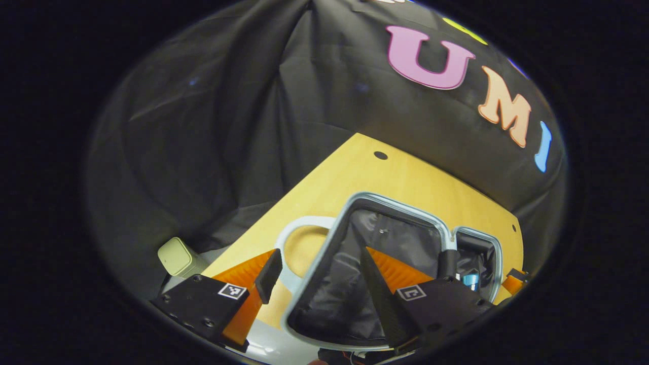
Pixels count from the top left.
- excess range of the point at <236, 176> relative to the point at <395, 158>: 4.0 inches
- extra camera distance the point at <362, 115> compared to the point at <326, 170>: 5.2 inches
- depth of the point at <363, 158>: 20.1 inches
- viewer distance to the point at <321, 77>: 20.1 inches
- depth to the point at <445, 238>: 9.2 inches
